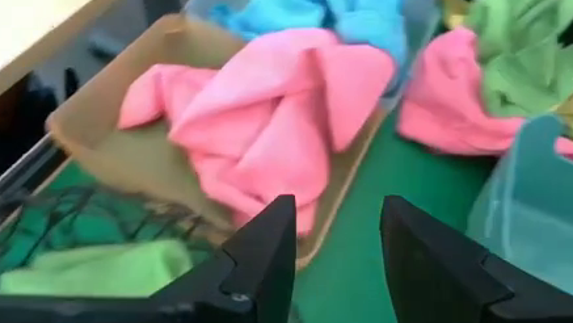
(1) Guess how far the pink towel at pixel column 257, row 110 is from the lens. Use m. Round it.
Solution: 0.39 meters
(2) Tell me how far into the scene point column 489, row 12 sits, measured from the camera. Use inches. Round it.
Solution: 20 inches
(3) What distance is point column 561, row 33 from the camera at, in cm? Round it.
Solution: 42 centimeters
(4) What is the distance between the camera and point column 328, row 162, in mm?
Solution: 416 millimeters
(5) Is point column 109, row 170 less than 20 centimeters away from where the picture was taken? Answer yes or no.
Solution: no
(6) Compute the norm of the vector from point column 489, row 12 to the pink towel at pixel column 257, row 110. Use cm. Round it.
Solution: 32 centimeters
